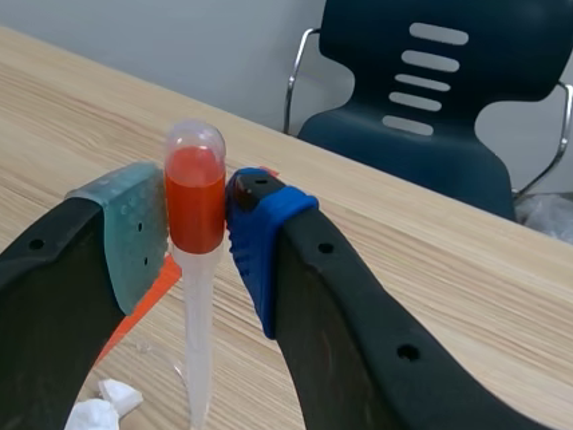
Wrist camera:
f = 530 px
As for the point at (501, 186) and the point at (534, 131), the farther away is the point at (534, 131).
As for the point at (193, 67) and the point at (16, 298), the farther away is the point at (193, 67).
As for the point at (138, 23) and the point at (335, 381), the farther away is the point at (138, 23).
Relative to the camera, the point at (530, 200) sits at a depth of 162.2 cm.
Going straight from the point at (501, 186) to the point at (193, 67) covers 69.1 cm.
